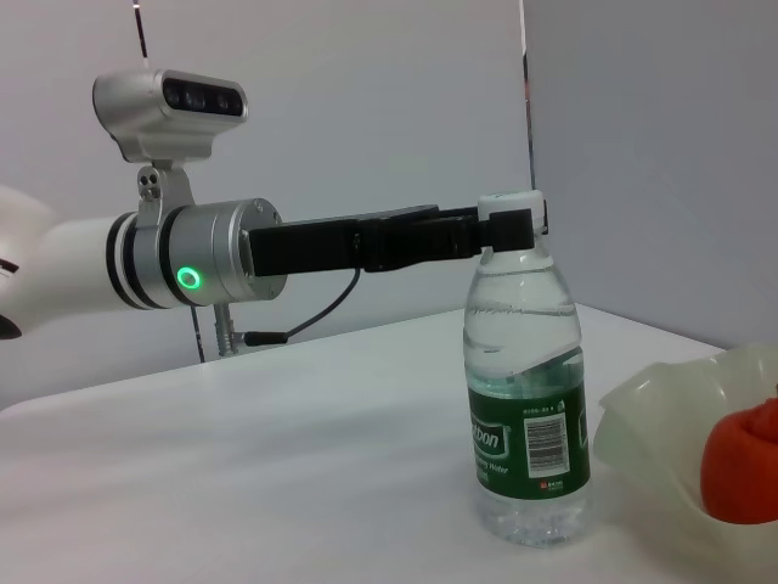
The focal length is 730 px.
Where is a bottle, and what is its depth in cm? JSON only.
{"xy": [523, 327], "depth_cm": 35.3}
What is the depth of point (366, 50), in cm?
77.7
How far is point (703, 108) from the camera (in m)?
0.61
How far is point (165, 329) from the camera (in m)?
0.77
